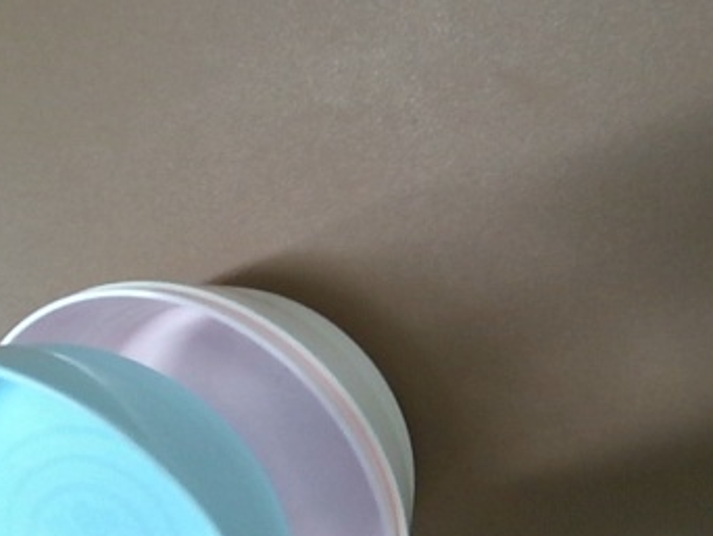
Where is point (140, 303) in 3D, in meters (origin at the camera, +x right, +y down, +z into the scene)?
(-0.060, 0.010, 0.223)

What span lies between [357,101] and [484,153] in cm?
3.5

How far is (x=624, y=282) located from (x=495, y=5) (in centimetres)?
7.1

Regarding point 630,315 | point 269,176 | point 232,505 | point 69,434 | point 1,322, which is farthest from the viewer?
point 1,322

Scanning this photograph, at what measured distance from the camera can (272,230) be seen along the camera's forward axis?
22.0 cm

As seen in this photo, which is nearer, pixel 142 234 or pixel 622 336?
pixel 622 336

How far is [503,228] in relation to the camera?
0.650 ft

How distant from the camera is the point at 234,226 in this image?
22.4 cm

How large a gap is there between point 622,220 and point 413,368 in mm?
64

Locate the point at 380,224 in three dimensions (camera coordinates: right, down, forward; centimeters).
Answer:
(0.6, -1.1, 20.9)

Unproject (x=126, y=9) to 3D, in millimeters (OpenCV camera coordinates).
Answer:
(-63, -70, 223)

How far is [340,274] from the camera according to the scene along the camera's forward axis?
21.5cm

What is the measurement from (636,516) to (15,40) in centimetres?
21.6

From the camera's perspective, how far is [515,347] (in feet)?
0.663

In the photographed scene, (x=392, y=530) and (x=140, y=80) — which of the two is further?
(x=140, y=80)

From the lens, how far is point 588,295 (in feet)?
0.635

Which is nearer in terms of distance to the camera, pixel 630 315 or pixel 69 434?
pixel 69 434

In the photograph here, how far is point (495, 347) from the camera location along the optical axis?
204mm

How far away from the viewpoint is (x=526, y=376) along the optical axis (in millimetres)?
203

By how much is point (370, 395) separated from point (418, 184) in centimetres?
5.4

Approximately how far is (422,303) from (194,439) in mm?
84

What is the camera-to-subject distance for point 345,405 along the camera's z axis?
0.625 ft

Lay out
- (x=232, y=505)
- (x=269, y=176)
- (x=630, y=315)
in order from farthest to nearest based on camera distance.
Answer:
(x=269, y=176) → (x=630, y=315) → (x=232, y=505)
